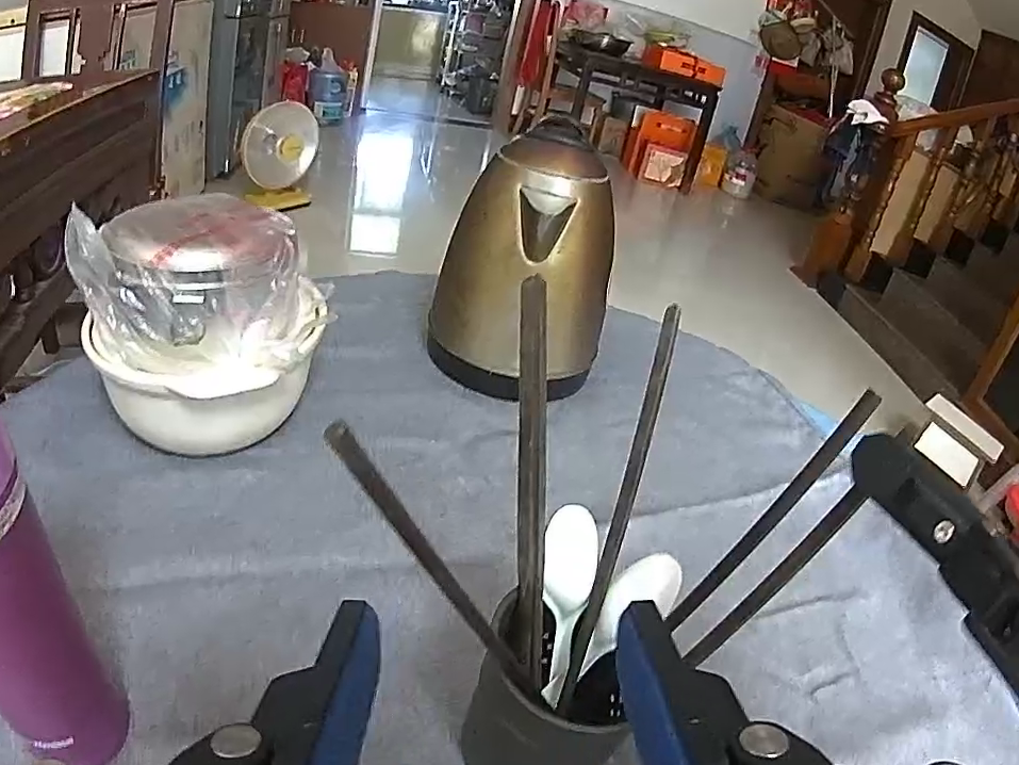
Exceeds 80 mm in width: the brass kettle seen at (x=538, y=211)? yes
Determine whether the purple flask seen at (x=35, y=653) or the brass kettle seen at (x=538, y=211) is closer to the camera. the purple flask
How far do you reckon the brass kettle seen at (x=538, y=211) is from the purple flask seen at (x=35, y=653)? about 433 mm
